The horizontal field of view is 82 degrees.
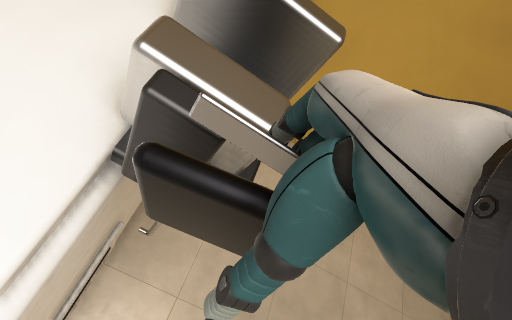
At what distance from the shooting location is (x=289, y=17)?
1.231 ft

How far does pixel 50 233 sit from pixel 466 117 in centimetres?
34.4

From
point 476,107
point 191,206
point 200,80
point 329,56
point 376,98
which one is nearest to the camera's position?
point 476,107

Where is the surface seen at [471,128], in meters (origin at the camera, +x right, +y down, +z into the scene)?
(0.045, -0.007, 0.061)

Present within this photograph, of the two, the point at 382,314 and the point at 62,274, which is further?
the point at 382,314

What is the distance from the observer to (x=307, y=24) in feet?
1.229

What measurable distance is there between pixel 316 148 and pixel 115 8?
0.437 meters

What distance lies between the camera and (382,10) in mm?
1211

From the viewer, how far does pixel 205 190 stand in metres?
0.178

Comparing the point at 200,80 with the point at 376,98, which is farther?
the point at 200,80

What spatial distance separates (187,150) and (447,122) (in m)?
0.202

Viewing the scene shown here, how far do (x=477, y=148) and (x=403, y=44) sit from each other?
1.459 meters

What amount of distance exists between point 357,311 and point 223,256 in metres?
0.874

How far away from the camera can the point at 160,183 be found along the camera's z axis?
186 millimetres

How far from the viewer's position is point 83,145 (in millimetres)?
316

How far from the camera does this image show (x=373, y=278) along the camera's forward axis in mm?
1848

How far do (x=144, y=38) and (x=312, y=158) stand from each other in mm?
227

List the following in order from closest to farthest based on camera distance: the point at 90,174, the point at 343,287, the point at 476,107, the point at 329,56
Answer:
1. the point at 476,107
2. the point at 90,174
3. the point at 329,56
4. the point at 343,287

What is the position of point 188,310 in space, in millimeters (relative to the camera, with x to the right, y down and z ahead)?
(-296, 661, 1289)

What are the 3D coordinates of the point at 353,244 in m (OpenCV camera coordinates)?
(0.627, 0.543, 1.888)

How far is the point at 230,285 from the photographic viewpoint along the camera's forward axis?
0.412ft

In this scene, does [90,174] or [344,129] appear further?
[90,174]

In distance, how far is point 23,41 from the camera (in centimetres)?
33.3
